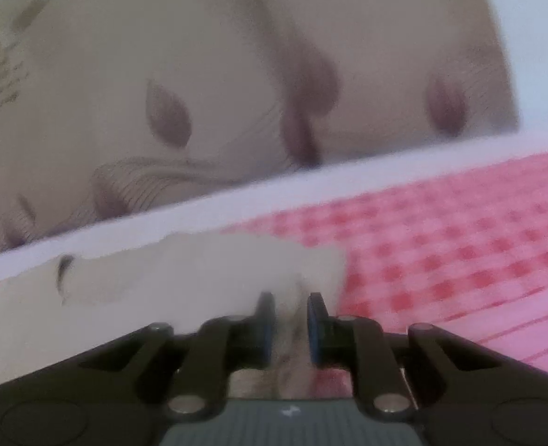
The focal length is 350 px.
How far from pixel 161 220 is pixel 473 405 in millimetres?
385

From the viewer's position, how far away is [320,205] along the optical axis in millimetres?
309

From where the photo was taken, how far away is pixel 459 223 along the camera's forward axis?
0.225 metres

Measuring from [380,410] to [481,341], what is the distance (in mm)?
124

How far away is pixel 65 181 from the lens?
43.3 cm

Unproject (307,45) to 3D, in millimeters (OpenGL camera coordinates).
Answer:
(28, 159, -285)

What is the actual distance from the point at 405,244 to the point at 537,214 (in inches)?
4.18

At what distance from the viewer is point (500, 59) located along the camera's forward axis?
29.5cm

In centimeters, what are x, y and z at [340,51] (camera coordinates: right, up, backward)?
(5.9, 15.6, -28.9)

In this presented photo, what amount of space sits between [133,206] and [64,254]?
4.62 inches

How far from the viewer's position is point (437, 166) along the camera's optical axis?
306 mm

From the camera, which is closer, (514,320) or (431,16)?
(514,320)

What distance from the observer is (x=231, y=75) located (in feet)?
1.148

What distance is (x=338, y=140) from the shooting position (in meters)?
0.353

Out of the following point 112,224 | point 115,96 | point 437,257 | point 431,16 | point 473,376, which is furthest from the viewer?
point 112,224

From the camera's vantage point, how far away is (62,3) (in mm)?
305

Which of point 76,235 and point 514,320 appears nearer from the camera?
point 514,320

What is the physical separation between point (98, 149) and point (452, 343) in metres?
0.449

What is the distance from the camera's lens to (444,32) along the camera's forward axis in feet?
0.950

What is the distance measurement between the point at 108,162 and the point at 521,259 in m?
0.453

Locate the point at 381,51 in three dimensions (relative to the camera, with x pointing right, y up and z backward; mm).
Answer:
(102, 165, -297)

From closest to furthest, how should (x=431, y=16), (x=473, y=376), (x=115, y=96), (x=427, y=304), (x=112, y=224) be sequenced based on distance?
1. (x=473, y=376)
2. (x=427, y=304)
3. (x=431, y=16)
4. (x=115, y=96)
5. (x=112, y=224)

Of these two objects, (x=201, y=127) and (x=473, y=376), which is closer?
(x=473, y=376)
